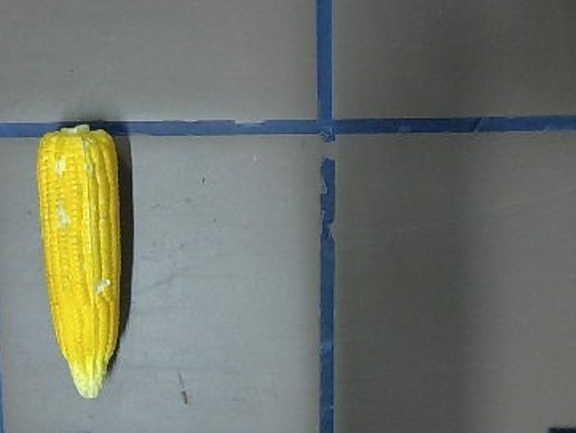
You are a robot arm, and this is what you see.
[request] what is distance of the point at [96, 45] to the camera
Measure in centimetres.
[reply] 49.2
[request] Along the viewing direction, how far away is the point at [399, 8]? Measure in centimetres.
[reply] 49.0
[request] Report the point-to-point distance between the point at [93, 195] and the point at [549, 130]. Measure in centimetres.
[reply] 30.8
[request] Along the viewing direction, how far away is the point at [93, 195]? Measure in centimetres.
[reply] 46.9
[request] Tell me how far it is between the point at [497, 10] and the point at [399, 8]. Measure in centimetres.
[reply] 6.5
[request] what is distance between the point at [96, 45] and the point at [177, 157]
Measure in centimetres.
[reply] 9.4
